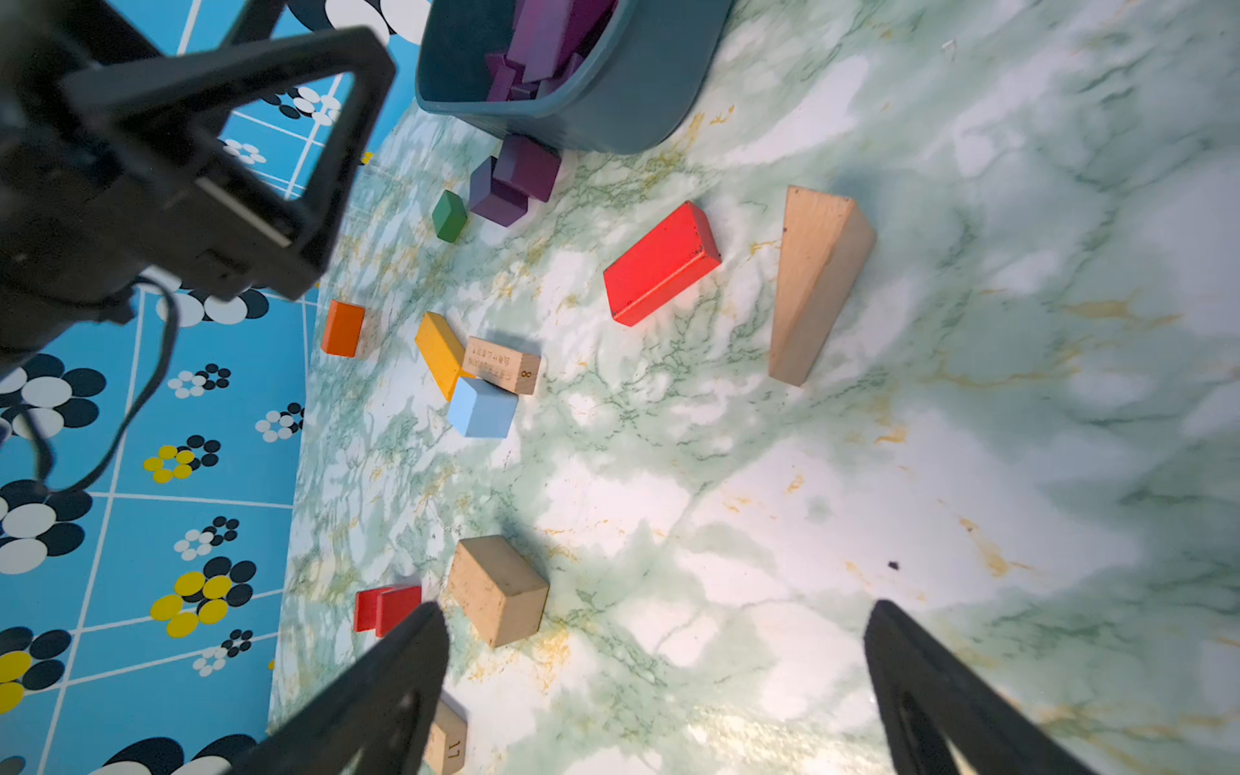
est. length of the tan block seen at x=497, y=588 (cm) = 6
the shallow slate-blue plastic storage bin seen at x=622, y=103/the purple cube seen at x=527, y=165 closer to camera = shallow slate-blue plastic storage bin
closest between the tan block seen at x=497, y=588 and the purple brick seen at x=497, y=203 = tan block
